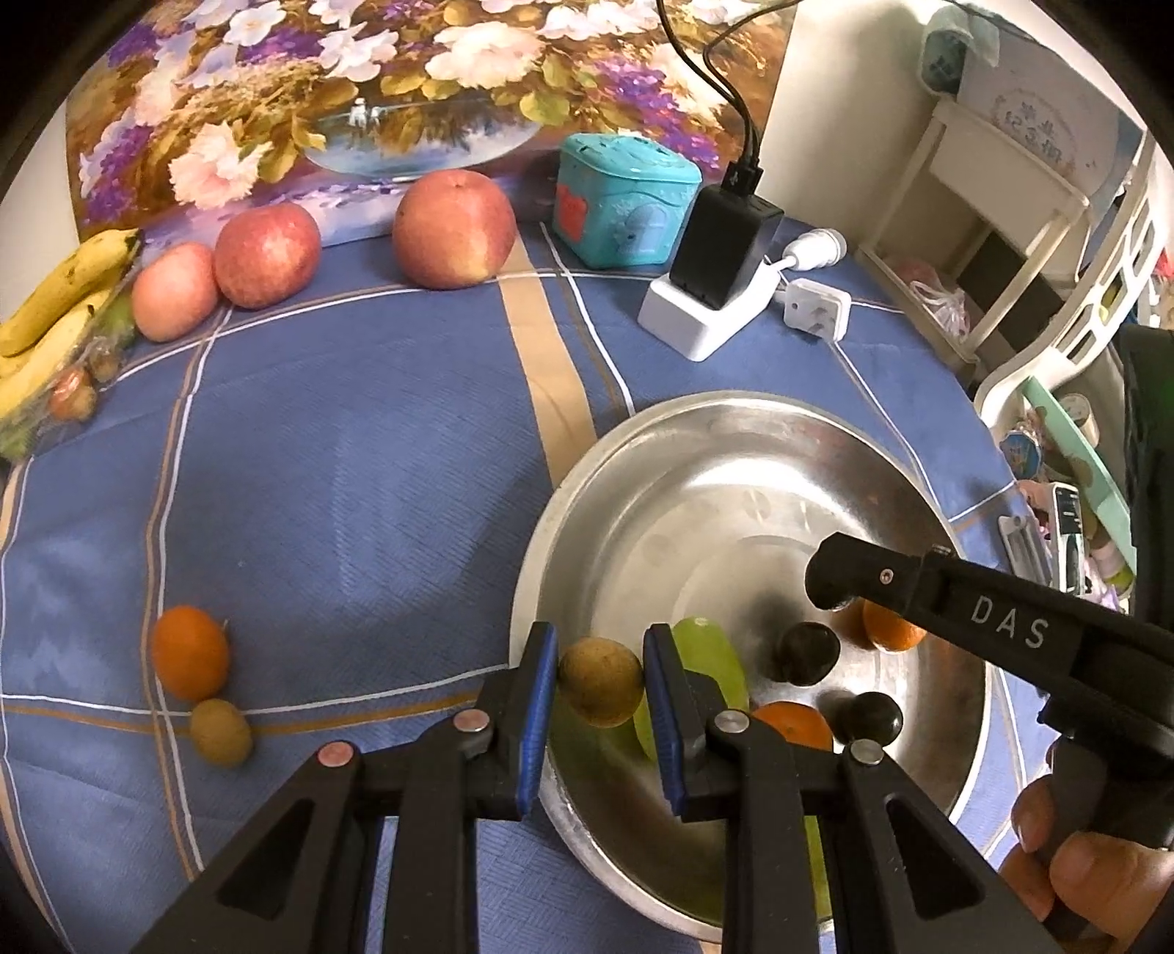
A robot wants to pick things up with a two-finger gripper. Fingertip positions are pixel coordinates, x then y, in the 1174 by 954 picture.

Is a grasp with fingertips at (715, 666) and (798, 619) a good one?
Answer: No

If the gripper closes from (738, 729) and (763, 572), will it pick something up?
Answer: No

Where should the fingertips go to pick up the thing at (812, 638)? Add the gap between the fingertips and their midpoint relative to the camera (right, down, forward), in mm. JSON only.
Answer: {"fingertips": [[784, 605], [813, 710]], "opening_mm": 48, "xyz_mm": [86, 60, 168]}

